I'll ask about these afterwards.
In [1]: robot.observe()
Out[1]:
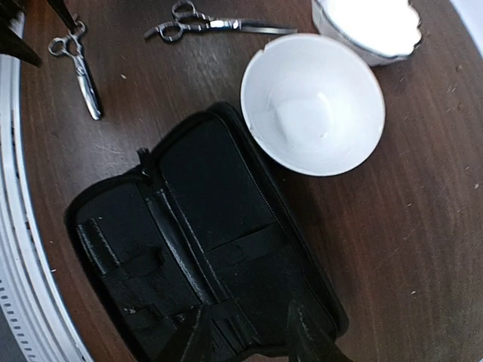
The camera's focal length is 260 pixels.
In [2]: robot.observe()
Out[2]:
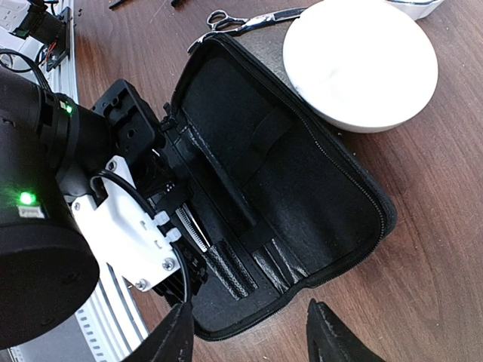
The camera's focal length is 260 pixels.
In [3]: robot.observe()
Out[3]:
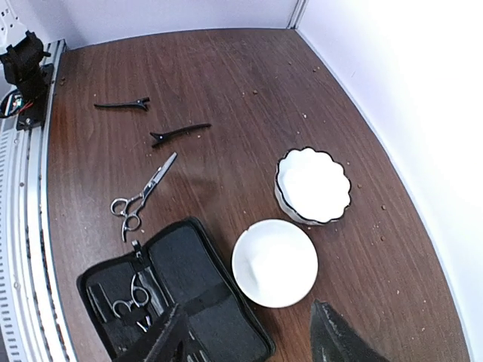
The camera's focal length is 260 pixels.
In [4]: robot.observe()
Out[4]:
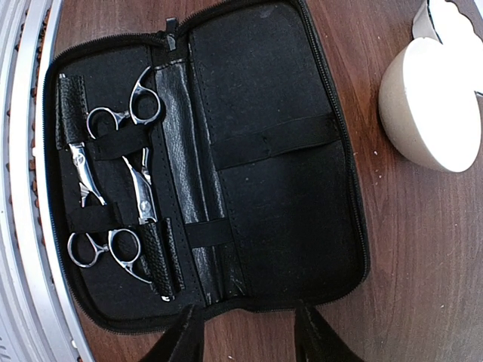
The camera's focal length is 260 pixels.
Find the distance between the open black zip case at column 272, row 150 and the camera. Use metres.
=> Somewhere near 0.160 m.
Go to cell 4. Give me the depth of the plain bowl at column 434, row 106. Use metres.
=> 0.151 m from the camera.
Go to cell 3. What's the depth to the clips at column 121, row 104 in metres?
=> Roughly 0.445 m from the viewpoint.
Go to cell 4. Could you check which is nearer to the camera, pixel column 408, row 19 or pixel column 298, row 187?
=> Pixel column 298, row 187 sits closer.
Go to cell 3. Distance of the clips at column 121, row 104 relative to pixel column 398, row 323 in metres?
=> 0.672 m or so.
